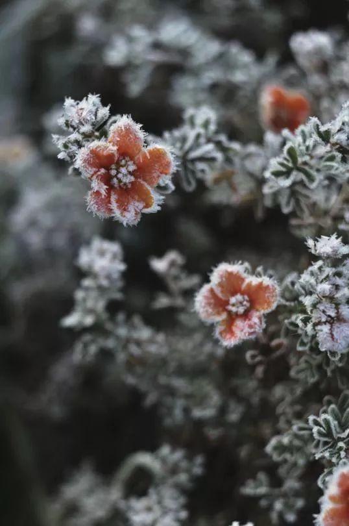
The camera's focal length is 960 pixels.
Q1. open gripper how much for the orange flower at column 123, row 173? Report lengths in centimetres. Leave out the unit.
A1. 2.7

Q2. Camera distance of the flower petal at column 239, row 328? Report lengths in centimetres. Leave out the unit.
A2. 25.0

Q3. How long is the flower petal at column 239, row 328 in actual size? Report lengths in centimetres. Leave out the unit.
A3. 1.3

